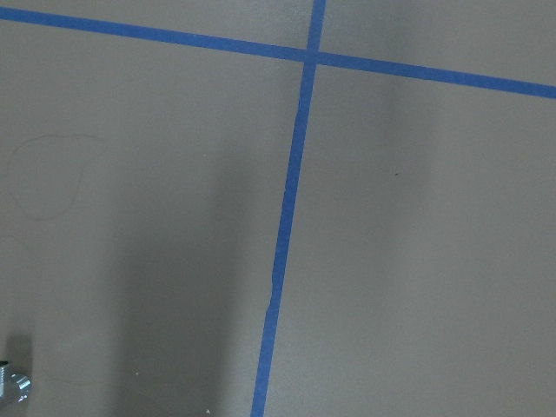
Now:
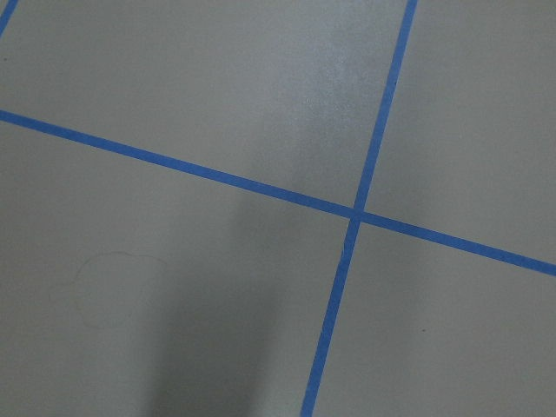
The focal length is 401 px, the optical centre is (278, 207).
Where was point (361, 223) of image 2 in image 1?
[318, 66]
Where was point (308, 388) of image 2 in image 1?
[278, 251]
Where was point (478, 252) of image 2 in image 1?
[452, 81]
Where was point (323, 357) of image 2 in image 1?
[290, 217]
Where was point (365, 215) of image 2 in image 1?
[321, 55]
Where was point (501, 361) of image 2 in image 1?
[484, 197]
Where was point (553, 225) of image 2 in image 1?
[538, 39]
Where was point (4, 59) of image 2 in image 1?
out of view
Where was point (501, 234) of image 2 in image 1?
[478, 58]
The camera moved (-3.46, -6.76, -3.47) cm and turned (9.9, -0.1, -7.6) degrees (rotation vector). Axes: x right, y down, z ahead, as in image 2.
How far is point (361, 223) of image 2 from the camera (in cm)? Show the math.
Match in image 1: (318, 66)
Lens distortion: small
Without the rotation = (318, 66) rotated by (-9.9, 0.1, 7.6) degrees = (330, 146)
Shift in y = 146 - 223 = -77 px
Pixels from centre = 146 - 207 = -61 px
Depth = (focal length * move down - pixels from centre * move ahead) / shift = (401 * (-6.76) - (-61) * (-3.47)) / (-77) = (-2710.76 - 211.67) / (-77) = -2922.43 / (-77) = 38.0 cm
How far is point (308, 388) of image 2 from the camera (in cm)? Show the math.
Match in image 1: (278, 251)
Lens distortion: small
Without the rotation = (278, 251) rotated by (-9.9, 0.1, 7.6) degrees = (268, 323)
Shift in y = 323 - 388 = -65 px
Pixels from centre = 323 - 207 = 116 px
Depth = (focal length * move down - pixels from centre * move ahead) / shift = (401 * (-6.76) - 116 * (-3.47)) / (-65) = (-2710.76 - (-402.52)) / (-65) = -2308.24 / (-65) = 35.5 cm
